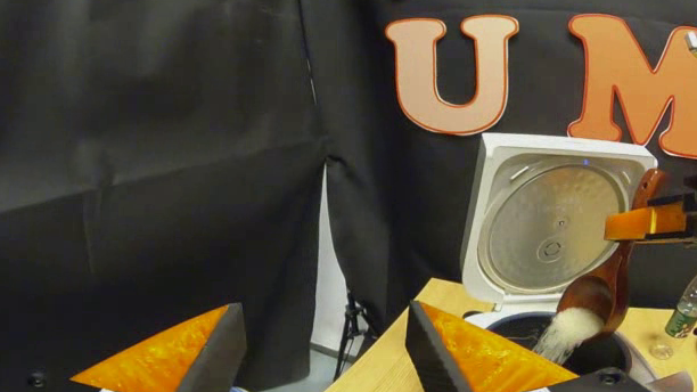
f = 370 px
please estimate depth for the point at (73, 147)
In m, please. Roughly 0.417 metres
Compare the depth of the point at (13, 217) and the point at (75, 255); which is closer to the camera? The point at (13, 217)
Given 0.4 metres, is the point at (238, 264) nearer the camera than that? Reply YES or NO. NO
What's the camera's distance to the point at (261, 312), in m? Roughly 1.000 metres
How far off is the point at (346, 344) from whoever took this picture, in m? Roughly 1.373 metres
